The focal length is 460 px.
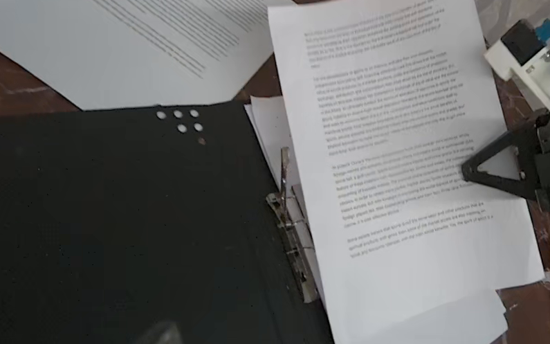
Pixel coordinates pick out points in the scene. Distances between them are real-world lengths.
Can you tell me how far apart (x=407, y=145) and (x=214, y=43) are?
0.25 meters

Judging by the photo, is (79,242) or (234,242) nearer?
(79,242)

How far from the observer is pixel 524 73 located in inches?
13.70

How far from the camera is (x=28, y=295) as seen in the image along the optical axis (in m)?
0.38

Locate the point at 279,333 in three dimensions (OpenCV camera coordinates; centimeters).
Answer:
(1.0, 12.0, 42.3)

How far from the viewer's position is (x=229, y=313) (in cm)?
41.7

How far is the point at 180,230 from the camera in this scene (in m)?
0.43

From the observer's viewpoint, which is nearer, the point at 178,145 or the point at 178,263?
the point at 178,263

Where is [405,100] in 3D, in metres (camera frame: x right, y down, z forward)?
(0.126, -0.063, 0.435)

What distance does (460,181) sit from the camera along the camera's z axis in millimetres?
429

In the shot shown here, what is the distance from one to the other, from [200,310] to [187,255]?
4.2 centimetres

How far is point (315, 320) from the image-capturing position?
43.8 cm

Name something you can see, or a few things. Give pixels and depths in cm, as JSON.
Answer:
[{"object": "metal clip", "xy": [291, 216], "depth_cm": 47.2}]

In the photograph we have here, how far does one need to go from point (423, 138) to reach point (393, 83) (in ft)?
0.19

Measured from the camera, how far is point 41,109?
0.44m

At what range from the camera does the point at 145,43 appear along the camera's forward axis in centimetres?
51.1

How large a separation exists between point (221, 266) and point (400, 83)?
0.711 feet

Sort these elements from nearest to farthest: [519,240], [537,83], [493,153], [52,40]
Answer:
[537,83] → [493,153] → [519,240] → [52,40]
